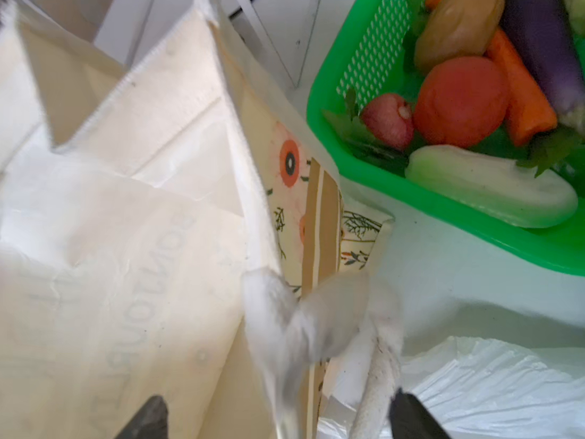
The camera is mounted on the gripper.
(1) Is the eggplant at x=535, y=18 farther from the left or right edge of the photo?
a: left b: right
Solution: a
(2) From the middle of the image, which direction, left or right, should a sideways sweep go so that it meets the eggplant on its way to the border?
a: right b: left
Solution: a
